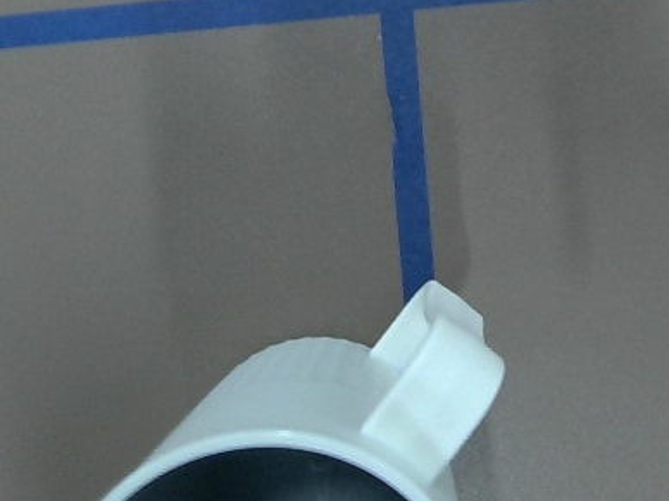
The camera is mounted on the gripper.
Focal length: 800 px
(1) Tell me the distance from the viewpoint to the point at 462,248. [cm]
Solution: 24.1 centimetres.
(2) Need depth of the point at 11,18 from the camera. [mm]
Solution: 246 millimetres.
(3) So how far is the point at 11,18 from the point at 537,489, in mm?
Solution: 217 millimetres.
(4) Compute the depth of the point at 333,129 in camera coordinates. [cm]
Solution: 24.1 centimetres.
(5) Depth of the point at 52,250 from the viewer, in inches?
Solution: 10.0 inches.
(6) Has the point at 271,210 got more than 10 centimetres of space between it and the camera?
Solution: Yes.
